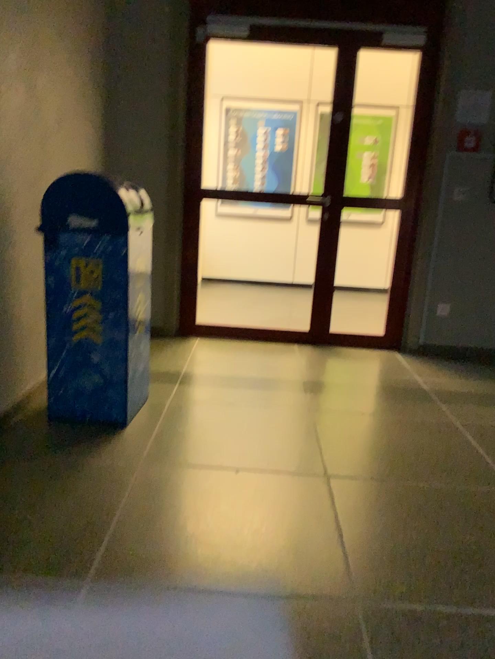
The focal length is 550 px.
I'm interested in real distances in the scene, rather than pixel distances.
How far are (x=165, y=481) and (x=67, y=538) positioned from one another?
450 millimetres

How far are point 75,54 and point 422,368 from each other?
2.89 meters

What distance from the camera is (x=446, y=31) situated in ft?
12.1

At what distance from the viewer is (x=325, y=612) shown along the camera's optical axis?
1427mm

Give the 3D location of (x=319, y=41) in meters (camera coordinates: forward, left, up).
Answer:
(3.64, -0.49, 1.88)

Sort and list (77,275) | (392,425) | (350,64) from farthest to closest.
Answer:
(350,64) → (392,425) → (77,275)

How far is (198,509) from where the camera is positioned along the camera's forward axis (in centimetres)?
186

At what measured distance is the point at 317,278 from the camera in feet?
13.2

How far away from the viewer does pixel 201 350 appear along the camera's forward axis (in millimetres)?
3832

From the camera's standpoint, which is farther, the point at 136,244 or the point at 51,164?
the point at 51,164

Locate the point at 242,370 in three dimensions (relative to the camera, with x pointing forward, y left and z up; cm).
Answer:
(344, 3, -31)

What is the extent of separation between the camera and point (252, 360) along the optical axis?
367cm

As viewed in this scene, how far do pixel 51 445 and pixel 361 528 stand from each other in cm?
129

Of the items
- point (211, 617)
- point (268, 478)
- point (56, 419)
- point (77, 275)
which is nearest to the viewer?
point (211, 617)

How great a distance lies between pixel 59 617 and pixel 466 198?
3.51 metres

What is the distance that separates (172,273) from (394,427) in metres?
2.08

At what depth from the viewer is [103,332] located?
2361 millimetres

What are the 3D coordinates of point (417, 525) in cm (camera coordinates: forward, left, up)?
(185, -58, -69)

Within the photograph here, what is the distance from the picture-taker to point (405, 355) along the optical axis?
398 cm

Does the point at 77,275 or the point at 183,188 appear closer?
the point at 77,275

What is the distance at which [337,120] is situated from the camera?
3809 mm

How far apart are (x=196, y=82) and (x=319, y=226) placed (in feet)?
4.29

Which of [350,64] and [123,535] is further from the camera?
[350,64]
